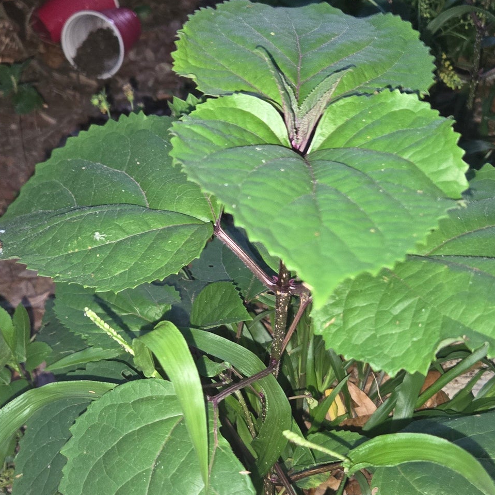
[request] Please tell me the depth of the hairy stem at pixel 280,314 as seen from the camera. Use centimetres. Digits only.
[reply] 58.5
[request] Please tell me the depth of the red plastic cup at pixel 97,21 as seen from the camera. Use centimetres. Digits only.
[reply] 130.8
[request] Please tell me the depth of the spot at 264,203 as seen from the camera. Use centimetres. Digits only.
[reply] 45.7
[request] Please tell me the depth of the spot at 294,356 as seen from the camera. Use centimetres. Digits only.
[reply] 78.5
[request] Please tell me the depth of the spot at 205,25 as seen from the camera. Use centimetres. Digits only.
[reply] 55.8
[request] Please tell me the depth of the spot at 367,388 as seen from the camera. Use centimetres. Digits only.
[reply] 81.7
